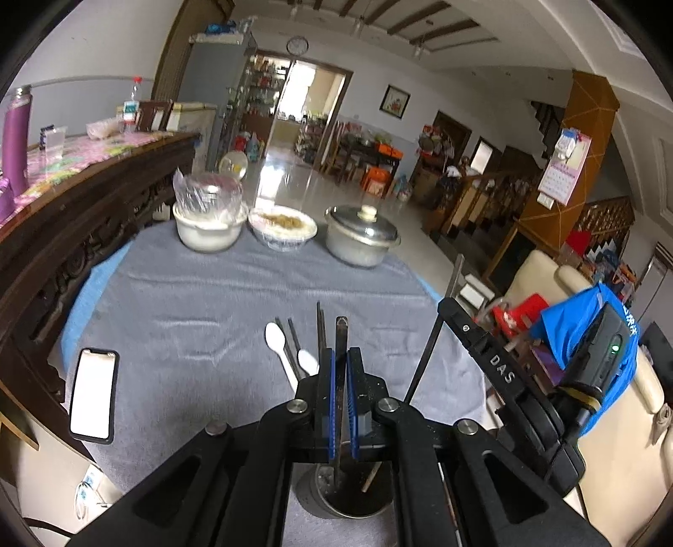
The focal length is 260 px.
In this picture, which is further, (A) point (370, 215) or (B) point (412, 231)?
(B) point (412, 231)

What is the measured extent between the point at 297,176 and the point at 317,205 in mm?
1175

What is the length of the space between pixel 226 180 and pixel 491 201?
3606 mm

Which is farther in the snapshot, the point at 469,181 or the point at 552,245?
the point at 469,181

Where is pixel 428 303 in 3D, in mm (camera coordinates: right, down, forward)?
(246, 38, 660)

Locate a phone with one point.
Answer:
[93, 393]

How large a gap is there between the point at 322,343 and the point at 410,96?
510.7cm

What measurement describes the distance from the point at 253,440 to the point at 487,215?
12.822 feet

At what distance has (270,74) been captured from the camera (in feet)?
10.360

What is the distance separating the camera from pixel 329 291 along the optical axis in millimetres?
557

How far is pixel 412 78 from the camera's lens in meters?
3.427

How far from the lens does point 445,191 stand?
294.5 cm

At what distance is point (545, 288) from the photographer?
4.592ft

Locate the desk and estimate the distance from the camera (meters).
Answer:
[189, 303], 0.399 meters

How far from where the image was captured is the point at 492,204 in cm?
302.6

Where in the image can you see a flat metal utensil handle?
(342, 336)

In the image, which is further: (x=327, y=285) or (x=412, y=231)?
(x=412, y=231)

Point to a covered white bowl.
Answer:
(208, 229)

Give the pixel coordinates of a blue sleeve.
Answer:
(566,325)

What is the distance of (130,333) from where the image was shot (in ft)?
0.995

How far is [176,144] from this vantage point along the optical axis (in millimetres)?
593

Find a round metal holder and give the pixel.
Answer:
(336, 500)

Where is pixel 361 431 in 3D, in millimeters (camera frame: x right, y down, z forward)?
(8, 45, 73)
